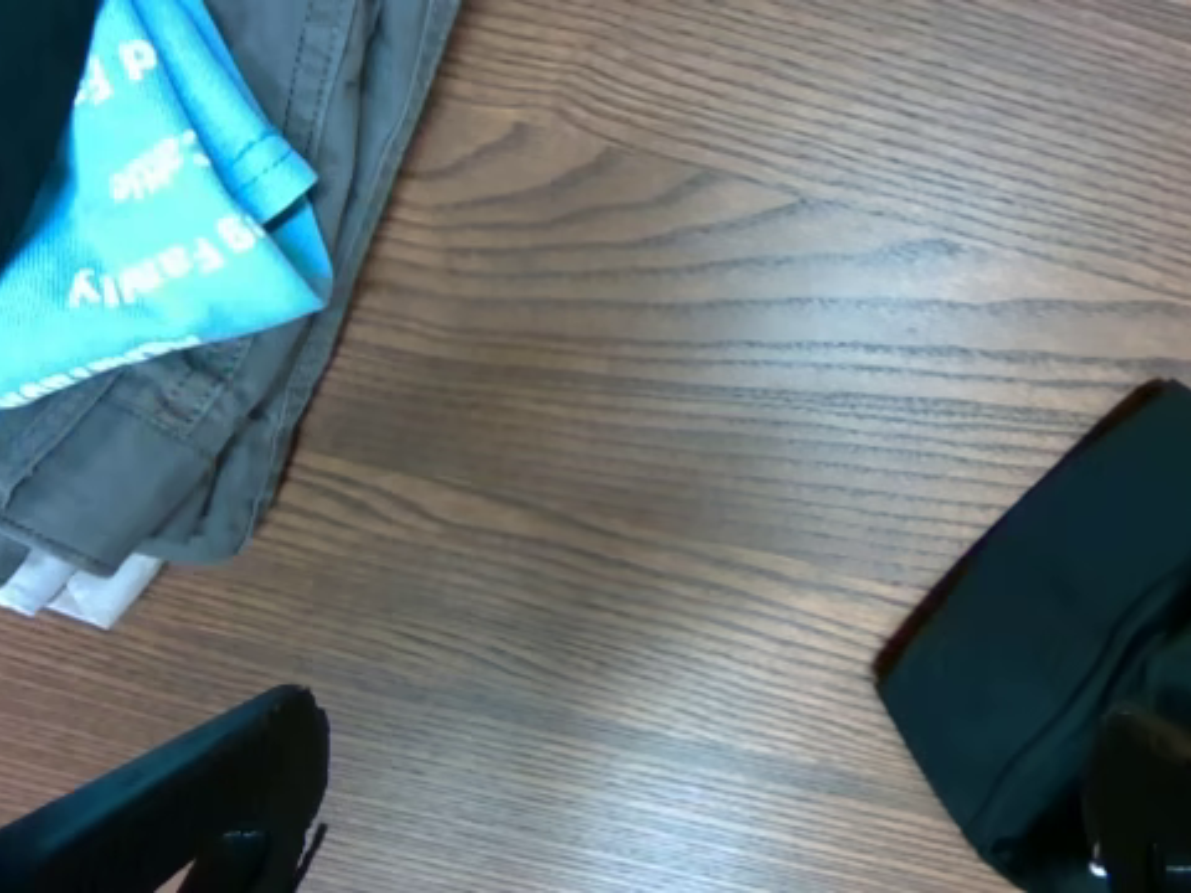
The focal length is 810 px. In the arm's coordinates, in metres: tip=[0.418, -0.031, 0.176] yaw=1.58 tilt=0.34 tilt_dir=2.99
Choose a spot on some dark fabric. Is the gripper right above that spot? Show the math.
Dark fabric: pixel (1, 48)
Going straight down, the gripper lands at: (680, 483)
Offset right in the image ≈ -0.143 m
Offset up in the image ≈ 0.106 m
Image right, in the arm's axes = (cos(yaw), sin(yaw)) = (cos(1.58), sin(1.58)) = (-0.009, 1.000)
Image up, in the arm's axes = (-sin(yaw), cos(yaw)) = (-1.000, -0.009)
Move = offset right × image right + offset up × image up = -0.143 × (-0.009, 1.000) + 0.106 × (-1.000, -0.009) = (-0.105, -0.144) m
Target = tip + move = (0.418, -0.031) + (-0.105, -0.144) = (0.313, -0.175) m
Distance to move = √((-0.105)² + (-0.144)²) = 0.178 m
Lined up (within 0.02 m)? 0.178 ≥ 0.02, so no
